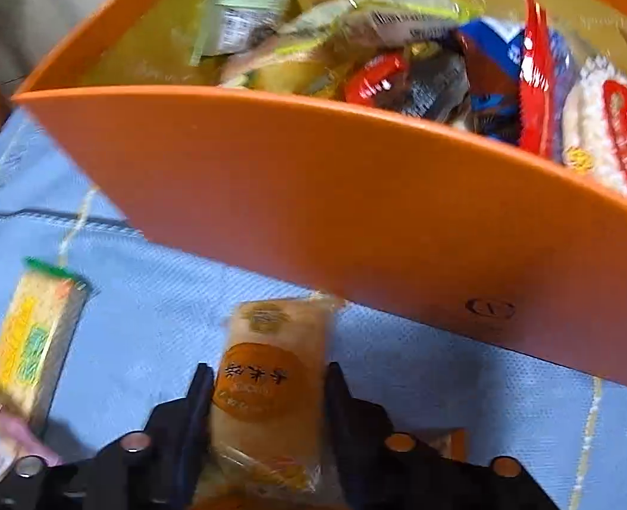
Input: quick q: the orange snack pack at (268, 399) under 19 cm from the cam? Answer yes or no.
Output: Yes
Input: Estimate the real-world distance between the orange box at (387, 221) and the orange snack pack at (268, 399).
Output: Around 5.9 cm
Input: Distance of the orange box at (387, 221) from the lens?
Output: Around 9.0 cm
